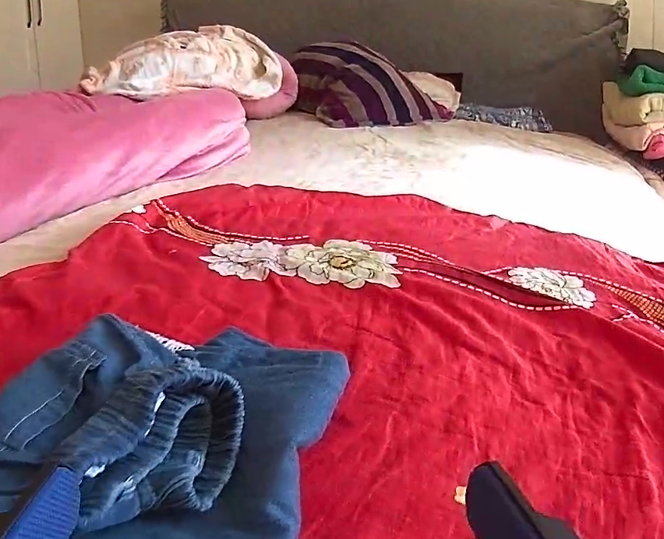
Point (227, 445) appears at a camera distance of 24 cm.
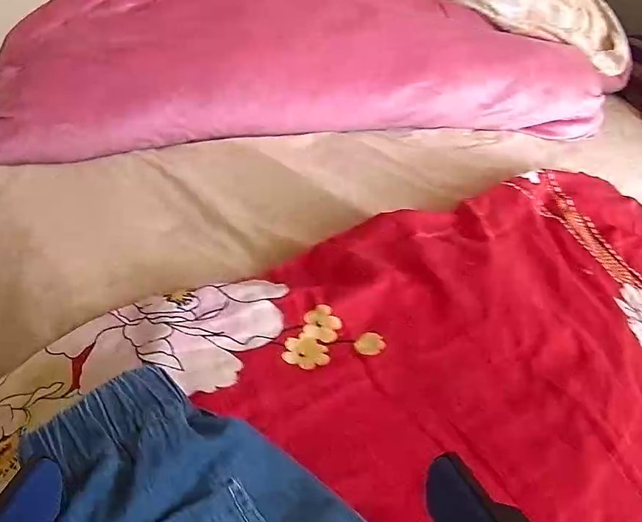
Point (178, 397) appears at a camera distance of 18 cm.
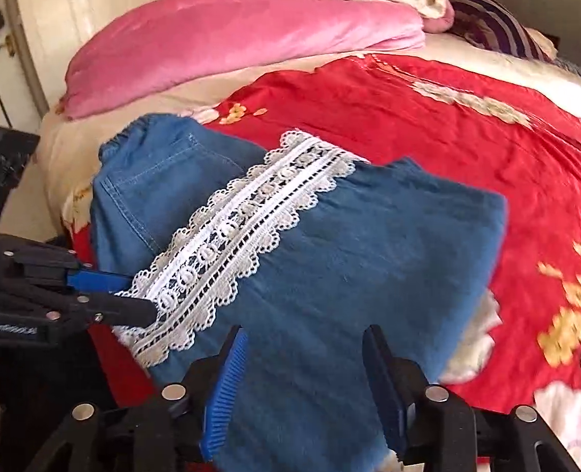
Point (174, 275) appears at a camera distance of 18 cm.
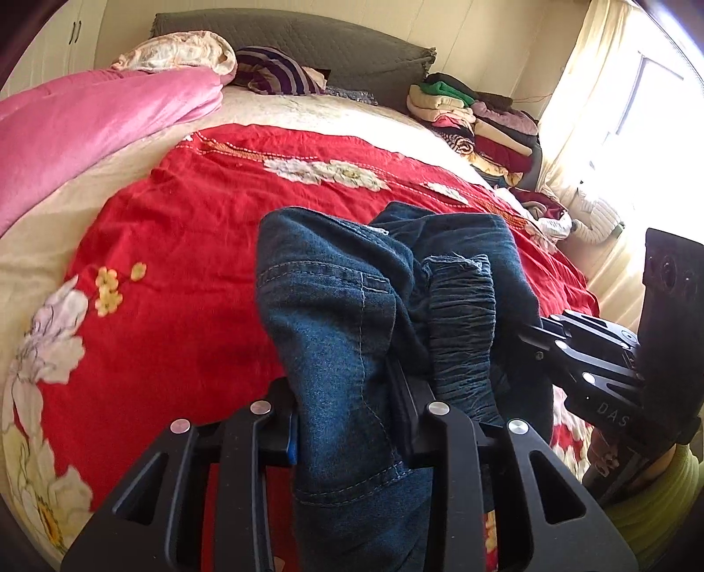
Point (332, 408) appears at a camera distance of 8 cm.
